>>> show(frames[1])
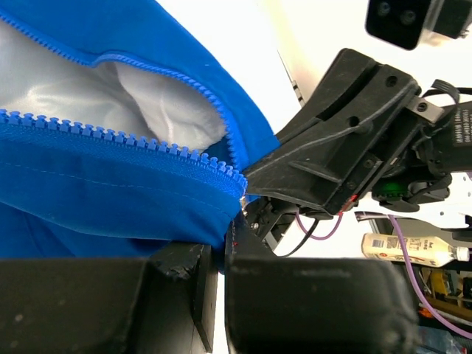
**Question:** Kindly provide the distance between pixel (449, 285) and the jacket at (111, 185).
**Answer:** Roughly 525.5 cm

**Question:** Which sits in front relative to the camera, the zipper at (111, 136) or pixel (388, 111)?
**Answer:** The zipper at (111, 136)

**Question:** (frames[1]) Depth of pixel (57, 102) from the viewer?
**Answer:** Roughly 25.0 cm

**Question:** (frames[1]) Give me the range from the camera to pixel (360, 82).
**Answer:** Roughly 18.8 cm

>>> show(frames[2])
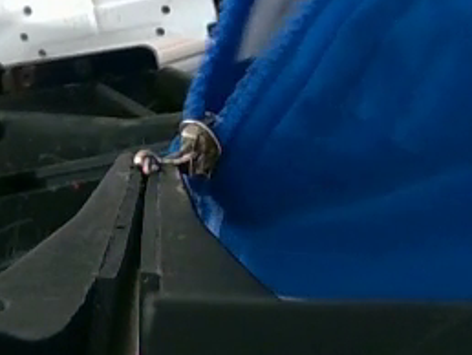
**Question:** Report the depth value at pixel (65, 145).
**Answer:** Roughly 18.6 cm

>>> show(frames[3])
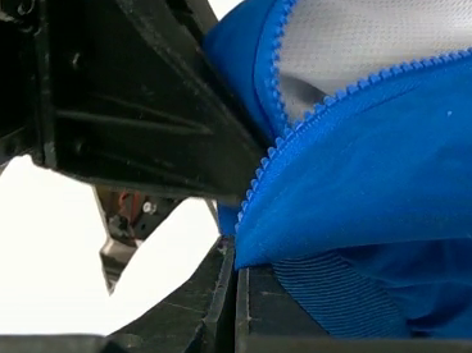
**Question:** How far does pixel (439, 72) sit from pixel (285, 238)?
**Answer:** Roughly 6.3 cm

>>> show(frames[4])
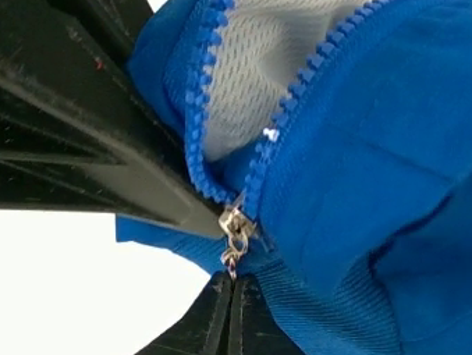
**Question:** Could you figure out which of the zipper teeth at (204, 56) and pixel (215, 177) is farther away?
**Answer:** Pixel (215, 177)

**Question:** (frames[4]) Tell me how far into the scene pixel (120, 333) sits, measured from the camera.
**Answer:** Roughly 36.4 cm

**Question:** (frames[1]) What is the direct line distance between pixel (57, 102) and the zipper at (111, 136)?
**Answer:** Roughly 19.7 cm

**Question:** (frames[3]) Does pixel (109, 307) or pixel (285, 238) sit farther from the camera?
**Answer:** Pixel (109, 307)

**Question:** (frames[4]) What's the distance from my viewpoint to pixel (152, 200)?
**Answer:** Roughly 13.0 cm

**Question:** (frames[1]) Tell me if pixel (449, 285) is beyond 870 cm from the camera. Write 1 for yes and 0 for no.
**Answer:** 0

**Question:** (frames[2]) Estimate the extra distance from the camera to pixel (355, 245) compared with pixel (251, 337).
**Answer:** Roughly 12.1 cm

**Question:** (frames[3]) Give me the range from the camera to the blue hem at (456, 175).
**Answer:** Roughly 11.5 cm

